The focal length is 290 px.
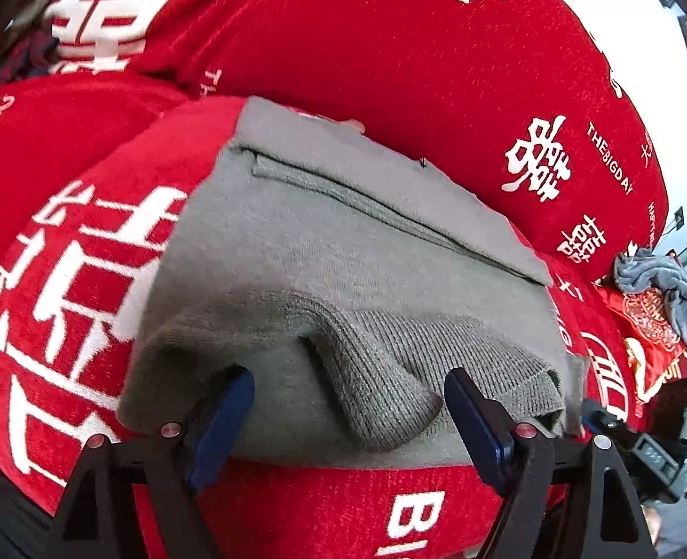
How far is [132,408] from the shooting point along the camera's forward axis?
0.285ft

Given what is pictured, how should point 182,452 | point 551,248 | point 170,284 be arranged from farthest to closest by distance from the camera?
point 551,248, point 170,284, point 182,452

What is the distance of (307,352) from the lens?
0.130 meters

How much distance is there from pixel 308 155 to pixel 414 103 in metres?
0.261

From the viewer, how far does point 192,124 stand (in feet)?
0.805

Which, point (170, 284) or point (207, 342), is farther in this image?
point (170, 284)

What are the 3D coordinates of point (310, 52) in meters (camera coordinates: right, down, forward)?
(-0.048, -0.316, 0.311)

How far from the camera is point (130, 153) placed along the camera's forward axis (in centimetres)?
18.6

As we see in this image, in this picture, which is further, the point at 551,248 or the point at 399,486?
the point at 551,248

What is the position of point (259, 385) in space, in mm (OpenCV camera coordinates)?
(-37, 46, 116)

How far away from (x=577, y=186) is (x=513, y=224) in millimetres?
199

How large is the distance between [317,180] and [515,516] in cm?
22.3

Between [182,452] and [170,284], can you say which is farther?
[170,284]

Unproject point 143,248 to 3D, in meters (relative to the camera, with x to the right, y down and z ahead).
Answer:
(-0.111, -0.019, 0.133)

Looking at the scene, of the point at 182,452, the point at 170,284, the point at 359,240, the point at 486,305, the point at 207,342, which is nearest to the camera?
the point at 182,452

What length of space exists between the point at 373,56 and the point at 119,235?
0.382 meters

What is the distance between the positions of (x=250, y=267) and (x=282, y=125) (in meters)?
0.171

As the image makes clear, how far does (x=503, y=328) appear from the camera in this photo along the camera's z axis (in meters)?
0.227

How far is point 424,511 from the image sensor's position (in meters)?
0.124

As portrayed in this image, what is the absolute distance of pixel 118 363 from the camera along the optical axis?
0.099 m

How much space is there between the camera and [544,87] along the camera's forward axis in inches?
13.42

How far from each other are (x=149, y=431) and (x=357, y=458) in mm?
95

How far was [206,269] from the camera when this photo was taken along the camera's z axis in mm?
137
